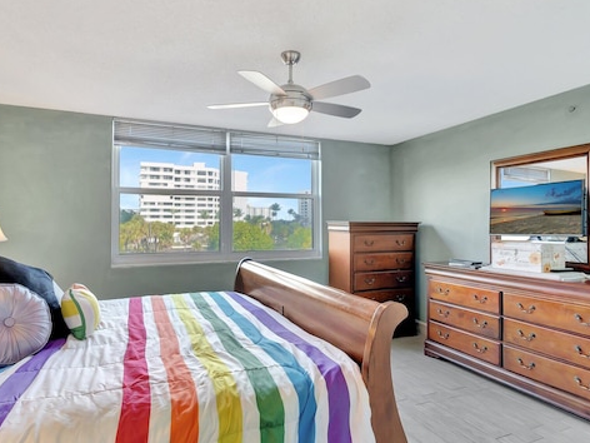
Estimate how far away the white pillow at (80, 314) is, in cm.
178.3
